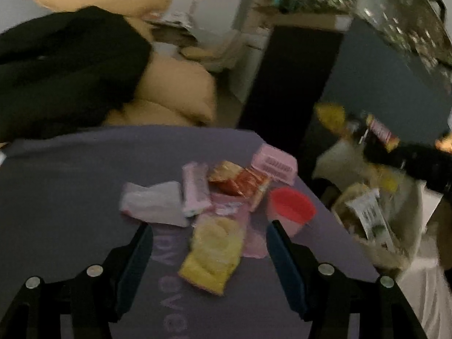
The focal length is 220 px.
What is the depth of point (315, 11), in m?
0.485
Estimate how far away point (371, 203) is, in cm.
37.2
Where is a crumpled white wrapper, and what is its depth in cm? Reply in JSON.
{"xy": [152, 200], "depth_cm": 26.5}
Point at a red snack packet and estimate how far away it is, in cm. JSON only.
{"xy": [240, 180], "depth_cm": 30.9}
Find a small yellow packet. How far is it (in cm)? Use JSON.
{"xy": [214, 250], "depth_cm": 21.6}
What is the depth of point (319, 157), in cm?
57.4
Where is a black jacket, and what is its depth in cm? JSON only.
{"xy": [46, 71], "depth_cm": 38.4}
